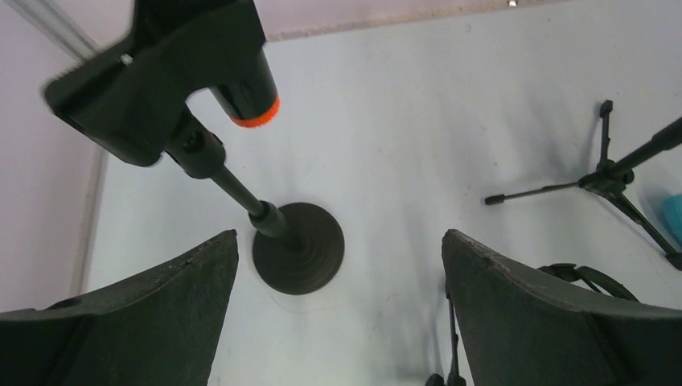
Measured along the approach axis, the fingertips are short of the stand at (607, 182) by 17 cm.
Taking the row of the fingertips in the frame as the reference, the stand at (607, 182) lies above it.
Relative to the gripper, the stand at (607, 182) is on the right.
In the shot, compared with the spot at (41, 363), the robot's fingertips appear higher.
